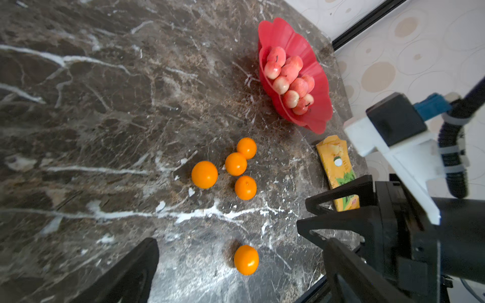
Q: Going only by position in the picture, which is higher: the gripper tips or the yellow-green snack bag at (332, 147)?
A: The yellow-green snack bag at (332, 147) is higher in the picture.
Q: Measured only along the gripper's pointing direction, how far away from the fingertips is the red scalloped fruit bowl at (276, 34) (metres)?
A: 0.392m.
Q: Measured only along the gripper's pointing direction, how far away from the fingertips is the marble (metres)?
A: About 0.155m along the axis.
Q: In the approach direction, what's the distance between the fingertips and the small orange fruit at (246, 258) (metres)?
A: 0.075m.
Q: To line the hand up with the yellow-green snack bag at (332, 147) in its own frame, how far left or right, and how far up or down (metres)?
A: You'd move 0.243m right and 0.106m down.
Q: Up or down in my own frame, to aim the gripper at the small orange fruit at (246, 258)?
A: Move the gripper down.
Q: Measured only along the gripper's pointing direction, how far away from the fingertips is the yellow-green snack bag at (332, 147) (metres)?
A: Close to 0.340m.
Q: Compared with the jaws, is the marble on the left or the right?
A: That's left.
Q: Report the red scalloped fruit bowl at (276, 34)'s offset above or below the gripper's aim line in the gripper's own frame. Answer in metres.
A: Move 0.136m up.
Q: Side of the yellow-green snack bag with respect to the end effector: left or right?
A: The yellow-green snack bag? right.
